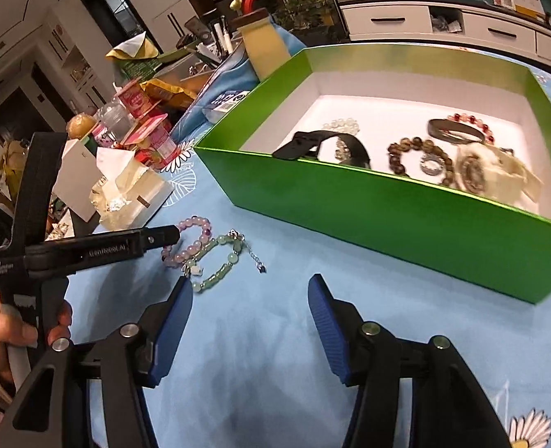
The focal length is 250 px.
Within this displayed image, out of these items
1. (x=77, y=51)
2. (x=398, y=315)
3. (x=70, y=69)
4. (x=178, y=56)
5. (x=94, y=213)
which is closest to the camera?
(x=398, y=315)

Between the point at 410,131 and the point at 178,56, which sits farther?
the point at 178,56

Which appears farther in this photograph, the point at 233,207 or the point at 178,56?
the point at 178,56

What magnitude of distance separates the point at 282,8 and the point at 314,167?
201.4 centimetres

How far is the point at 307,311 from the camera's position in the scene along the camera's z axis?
0.156 m

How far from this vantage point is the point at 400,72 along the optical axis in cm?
21.8

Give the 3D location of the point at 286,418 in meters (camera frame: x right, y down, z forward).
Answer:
(0.009, 0.114, 0.116)

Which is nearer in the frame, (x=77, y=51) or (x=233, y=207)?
(x=233, y=207)

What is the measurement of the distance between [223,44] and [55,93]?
5079 millimetres

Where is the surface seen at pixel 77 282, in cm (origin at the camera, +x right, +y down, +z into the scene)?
(-26.7, 8.4, 26.1)

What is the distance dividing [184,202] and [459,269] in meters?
0.266

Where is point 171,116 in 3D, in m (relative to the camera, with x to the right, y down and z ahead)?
(-0.209, -0.219, 0.451)

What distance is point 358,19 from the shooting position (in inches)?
47.22

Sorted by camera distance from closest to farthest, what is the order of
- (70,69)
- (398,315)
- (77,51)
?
(398,315) → (77,51) → (70,69)

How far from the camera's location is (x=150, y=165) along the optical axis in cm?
34.8

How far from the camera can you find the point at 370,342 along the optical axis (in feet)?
0.238

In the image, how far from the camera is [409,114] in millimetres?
230

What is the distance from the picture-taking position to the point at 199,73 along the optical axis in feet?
1.391

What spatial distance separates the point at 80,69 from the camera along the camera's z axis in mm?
2421

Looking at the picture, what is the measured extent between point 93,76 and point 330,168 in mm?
4109

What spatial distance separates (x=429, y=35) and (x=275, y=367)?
6.190ft

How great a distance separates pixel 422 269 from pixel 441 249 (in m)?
0.029

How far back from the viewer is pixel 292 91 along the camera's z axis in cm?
26.2
